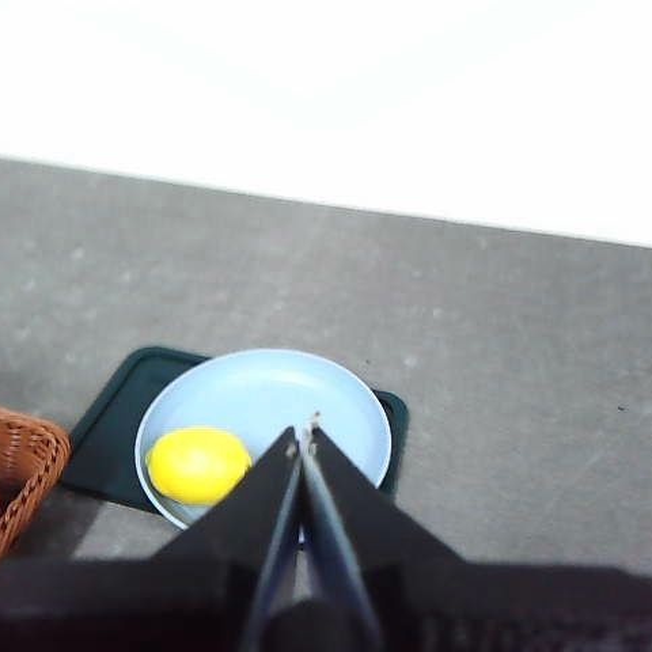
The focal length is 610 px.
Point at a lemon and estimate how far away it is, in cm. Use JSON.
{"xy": [197, 462], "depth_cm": 42.9}
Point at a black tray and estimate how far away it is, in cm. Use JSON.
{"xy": [99, 469], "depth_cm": 49.2}
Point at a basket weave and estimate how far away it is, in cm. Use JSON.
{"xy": [18, 451], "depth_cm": 45.9}
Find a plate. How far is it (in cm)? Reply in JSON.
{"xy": [254, 393], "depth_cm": 54.4}
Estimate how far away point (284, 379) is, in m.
0.552
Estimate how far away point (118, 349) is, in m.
0.608
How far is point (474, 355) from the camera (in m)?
0.606
